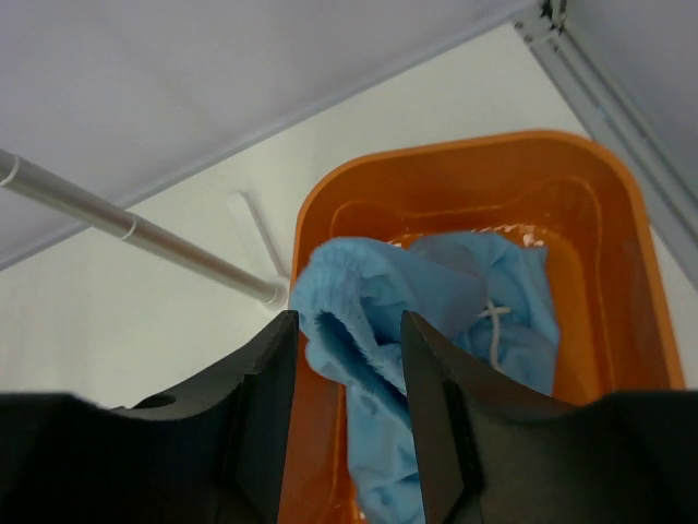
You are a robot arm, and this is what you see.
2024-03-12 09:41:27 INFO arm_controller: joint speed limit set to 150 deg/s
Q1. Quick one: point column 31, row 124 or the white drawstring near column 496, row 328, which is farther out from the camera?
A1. My answer is point column 31, row 124.

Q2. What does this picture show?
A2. A black two-fingered gripper is over an orange bin, with a crumpled piece of light blue fabric between its fingers.

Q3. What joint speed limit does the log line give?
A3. 150 deg/s

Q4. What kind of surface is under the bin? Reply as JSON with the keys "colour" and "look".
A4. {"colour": "white", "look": "flat and plain"}

